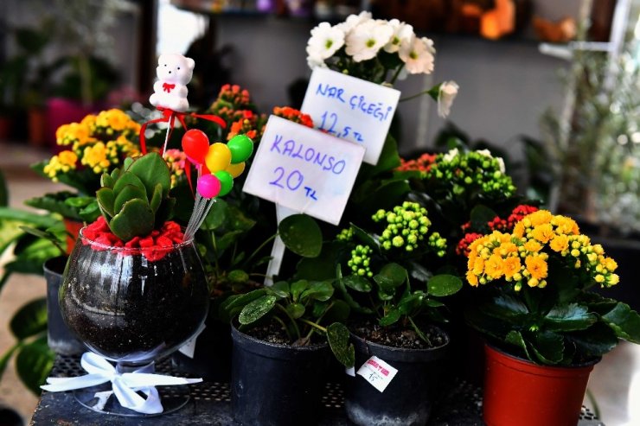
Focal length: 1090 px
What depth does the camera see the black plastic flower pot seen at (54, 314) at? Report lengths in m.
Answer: approx. 1.198 metres
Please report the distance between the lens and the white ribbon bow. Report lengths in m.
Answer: approx. 1.081 metres
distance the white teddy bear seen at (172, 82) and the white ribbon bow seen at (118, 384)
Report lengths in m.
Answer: approx. 0.303 metres
